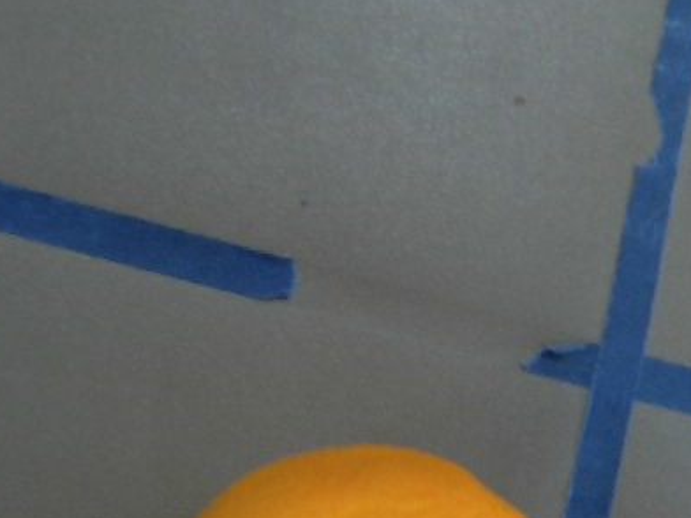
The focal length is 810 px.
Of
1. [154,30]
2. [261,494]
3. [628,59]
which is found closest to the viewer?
[261,494]

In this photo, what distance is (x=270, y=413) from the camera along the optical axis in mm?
173

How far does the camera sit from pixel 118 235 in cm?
16.9

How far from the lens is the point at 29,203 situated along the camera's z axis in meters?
0.17

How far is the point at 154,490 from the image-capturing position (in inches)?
6.56

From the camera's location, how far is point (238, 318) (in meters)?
0.17

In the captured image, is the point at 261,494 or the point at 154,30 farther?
the point at 154,30

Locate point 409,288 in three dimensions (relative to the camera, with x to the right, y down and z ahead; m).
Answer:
(0.014, 0.006, 0.181)

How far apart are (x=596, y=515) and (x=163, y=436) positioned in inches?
3.79

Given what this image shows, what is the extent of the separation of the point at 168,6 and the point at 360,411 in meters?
0.10

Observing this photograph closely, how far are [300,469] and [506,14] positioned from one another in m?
0.11

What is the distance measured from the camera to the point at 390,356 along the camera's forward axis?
0.18 meters

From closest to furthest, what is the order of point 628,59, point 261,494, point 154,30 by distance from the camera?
point 261,494
point 154,30
point 628,59

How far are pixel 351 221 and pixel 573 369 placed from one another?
0.06 m

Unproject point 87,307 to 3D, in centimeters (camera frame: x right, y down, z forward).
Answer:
(-5.4, 1.0, 16.7)

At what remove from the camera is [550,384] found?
18.5 centimetres

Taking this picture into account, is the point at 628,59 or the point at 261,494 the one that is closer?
the point at 261,494

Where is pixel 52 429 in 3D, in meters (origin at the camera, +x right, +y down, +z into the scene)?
(-0.060, 0.035, 0.164)

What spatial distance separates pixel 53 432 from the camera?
16.4 centimetres

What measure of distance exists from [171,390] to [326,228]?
0.158 ft

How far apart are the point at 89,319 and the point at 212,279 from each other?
2.7cm

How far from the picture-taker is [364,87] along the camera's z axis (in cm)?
18.3

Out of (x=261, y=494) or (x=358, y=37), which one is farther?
(x=358, y=37)
